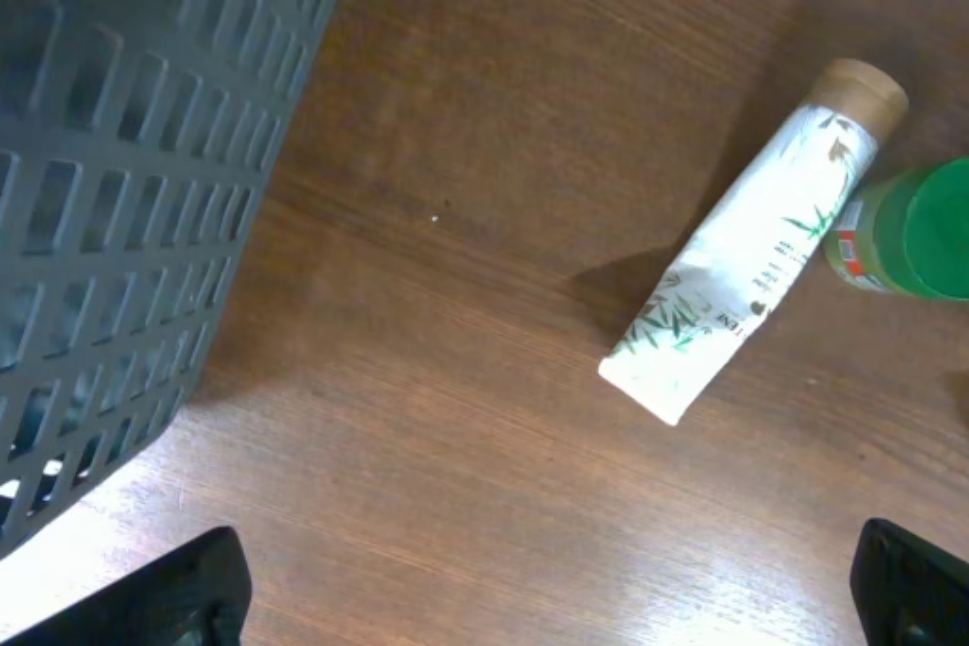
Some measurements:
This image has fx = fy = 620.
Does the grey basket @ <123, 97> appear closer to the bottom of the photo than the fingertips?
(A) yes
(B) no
(B)
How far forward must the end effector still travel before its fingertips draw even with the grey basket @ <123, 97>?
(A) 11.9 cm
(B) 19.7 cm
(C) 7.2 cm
(A)
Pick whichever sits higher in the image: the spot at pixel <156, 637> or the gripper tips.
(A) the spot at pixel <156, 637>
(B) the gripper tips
(B)
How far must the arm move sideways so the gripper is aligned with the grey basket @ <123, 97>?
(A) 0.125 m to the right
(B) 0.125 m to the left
(B)
